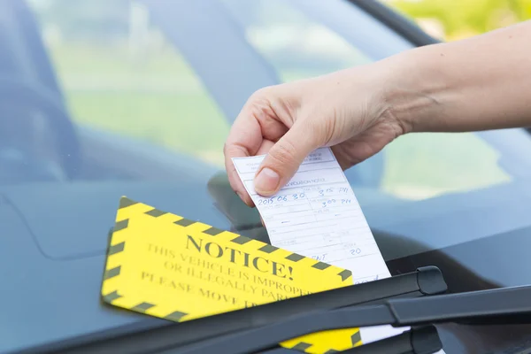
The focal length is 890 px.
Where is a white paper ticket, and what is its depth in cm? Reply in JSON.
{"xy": [321, 222], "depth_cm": 63.5}
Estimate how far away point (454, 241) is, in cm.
68.9
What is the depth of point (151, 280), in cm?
55.6
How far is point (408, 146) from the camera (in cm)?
85.9
